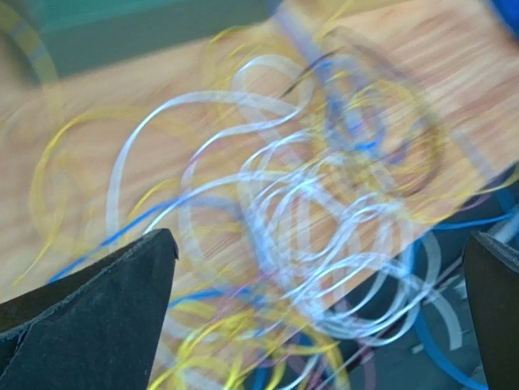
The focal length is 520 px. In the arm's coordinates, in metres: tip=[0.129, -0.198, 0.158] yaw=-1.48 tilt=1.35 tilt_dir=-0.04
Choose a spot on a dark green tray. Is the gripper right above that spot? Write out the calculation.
Dark green tray: at (103, 20)
Going straight down, the gripper lands at: (172, 326)
Gap right in the picture ≈ -0.067 m
Gap up in the picture ≈ 0.142 m
Picture right, in the arm's axes = (cos(yaw), sin(yaw)) = (cos(-1.48), sin(-1.48)) = (0.091, -0.996)
Picture up, in the arm's axes = (-sin(yaw), cos(yaw)) = (0.996, 0.091)
Move = gap right × picture right + gap up × picture up = -0.067 × (0.091, -0.996) + 0.142 × (0.996, 0.091) = (0.135, 0.080) m
Target = tip + move = (0.129, -0.198) + (0.135, 0.080) = (0.264, -0.118) m
Distance to move = √(0.135² + 0.080²) = 0.157 m
Lined up (within 0.02 m)? 0.157 ≥ 0.02, so no
